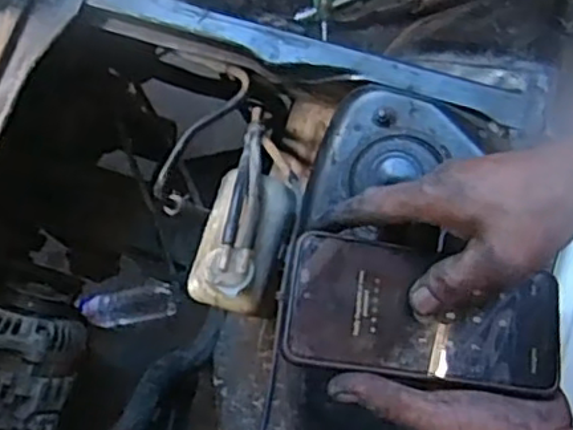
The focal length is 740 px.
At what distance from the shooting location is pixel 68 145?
1.040m

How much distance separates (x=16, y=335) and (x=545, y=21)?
0.562 metres

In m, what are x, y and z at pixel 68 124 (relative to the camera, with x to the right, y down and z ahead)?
(-0.287, -0.122, 1.034)

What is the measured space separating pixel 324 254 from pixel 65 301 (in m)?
0.407

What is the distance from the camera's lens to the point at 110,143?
105.2 centimetres

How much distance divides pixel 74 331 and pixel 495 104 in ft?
1.505

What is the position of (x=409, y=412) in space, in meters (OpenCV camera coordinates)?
(0.068, 0.109, 0.407)

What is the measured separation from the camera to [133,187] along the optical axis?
98.7 centimetres

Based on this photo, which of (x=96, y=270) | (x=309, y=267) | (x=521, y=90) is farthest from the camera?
(x=96, y=270)

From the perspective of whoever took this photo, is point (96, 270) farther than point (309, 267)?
Yes

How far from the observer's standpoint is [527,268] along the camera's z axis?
15.10 inches

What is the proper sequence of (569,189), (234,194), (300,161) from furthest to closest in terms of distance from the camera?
(300,161)
(234,194)
(569,189)

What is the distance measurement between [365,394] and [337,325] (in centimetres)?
4.1

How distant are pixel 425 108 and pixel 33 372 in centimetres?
43.2

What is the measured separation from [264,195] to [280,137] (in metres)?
0.164

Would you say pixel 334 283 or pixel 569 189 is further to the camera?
pixel 334 283

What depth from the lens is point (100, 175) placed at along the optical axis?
1.011 metres

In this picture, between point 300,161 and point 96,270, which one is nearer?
point 300,161

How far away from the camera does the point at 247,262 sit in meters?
0.681

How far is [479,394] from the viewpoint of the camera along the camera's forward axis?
1.375 feet

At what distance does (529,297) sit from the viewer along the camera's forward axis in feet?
1.457

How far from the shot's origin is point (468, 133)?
60.0 cm

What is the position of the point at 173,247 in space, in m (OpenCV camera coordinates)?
(-0.136, 0.039, 0.935)
